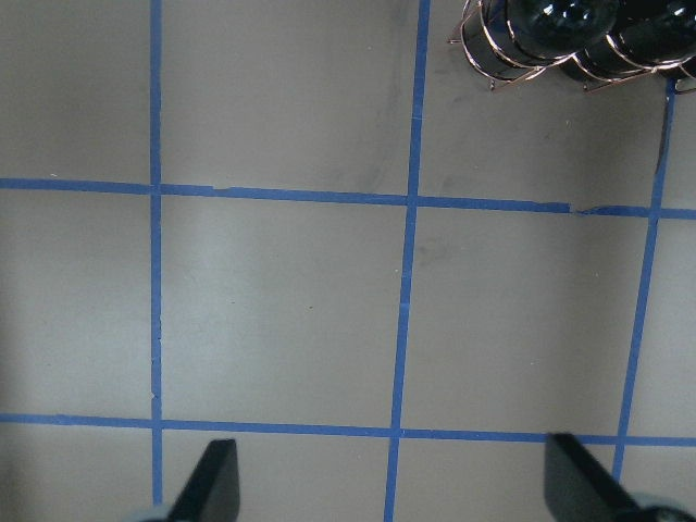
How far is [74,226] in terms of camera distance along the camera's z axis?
482 millimetres

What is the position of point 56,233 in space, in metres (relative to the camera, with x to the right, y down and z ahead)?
(-0.287, -0.024, 0.482)

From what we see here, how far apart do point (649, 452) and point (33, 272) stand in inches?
25.87

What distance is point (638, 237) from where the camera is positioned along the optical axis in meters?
0.494

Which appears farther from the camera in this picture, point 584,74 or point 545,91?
point 545,91

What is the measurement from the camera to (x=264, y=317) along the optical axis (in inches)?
19.66

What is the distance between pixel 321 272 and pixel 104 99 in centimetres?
25.7

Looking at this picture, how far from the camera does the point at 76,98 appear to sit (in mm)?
463

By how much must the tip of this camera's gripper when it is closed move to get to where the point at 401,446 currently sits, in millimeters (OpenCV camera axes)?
(39, 137, 364)

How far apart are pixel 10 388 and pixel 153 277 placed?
191 millimetres

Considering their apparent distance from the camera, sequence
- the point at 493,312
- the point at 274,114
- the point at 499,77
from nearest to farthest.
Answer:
the point at 499,77
the point at 274,114
the point at 493,312

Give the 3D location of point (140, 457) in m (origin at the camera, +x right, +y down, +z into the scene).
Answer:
(-0.222, 0.208, 0.521)

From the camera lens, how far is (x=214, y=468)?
12.5 cm

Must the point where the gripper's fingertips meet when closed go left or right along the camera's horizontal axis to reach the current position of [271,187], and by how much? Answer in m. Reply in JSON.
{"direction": "left", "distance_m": 0.090}

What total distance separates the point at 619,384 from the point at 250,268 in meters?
0.395

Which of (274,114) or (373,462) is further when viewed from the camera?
(373,462)

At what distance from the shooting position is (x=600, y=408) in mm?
521

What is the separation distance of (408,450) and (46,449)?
376mm

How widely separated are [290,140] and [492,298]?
250mm

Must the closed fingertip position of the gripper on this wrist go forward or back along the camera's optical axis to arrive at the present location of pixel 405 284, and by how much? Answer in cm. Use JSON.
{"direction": "forward", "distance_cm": 33.7}

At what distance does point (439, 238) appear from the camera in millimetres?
490

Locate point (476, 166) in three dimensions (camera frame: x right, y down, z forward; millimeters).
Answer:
(117, -87, 480)

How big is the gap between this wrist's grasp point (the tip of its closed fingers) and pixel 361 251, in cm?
33.8

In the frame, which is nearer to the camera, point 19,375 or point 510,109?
point 510,109

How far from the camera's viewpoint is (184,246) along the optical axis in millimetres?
487

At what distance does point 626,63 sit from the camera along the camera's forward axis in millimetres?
377

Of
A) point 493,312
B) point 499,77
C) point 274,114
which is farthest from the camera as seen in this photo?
point 493,312
